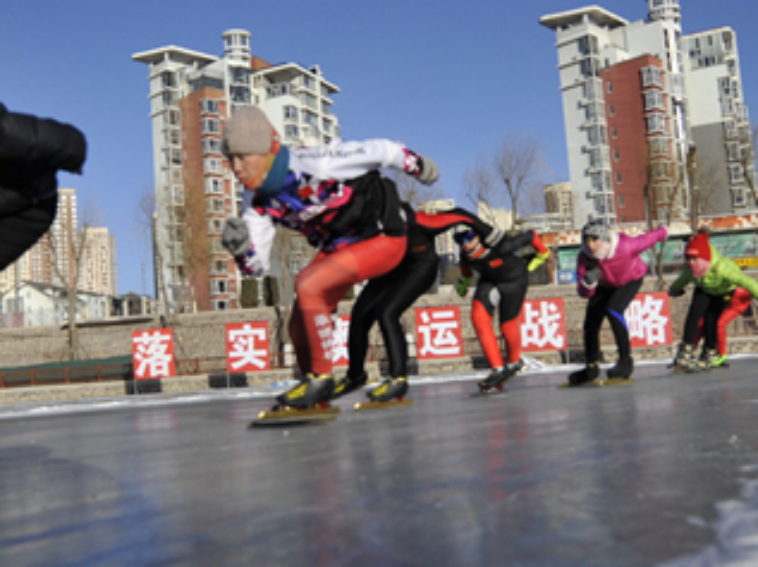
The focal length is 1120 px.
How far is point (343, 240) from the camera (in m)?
4.633
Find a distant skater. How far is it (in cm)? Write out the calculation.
Location: (324, 221)
Edges: (314, 147), (324, 403)
Span in the image = √((324 − 314)² + (403 − 147)²) = 256 px
Actual span ≈ 104.2 cm
Depth = focal length × actual span / span in the image = 1120 × 104.2 / 256 = 455.9 cm
